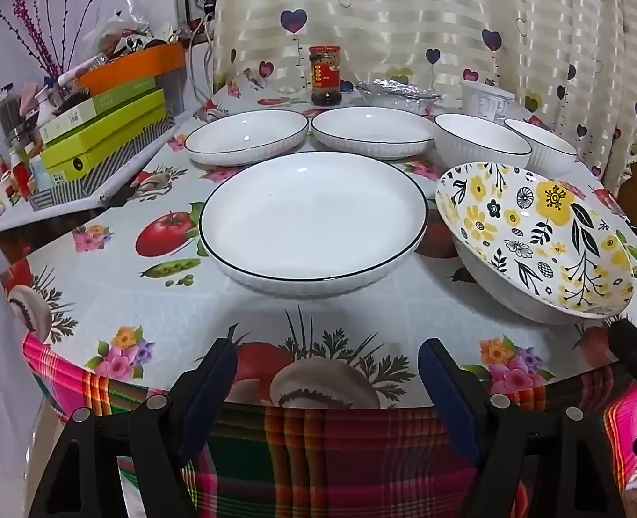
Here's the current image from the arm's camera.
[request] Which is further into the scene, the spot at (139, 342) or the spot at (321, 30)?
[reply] It's the spot at (321, 30).
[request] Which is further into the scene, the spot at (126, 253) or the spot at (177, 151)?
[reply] It's the spot at (177, 151).
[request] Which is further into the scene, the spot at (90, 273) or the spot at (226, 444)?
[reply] It's the spot at (90, 273).
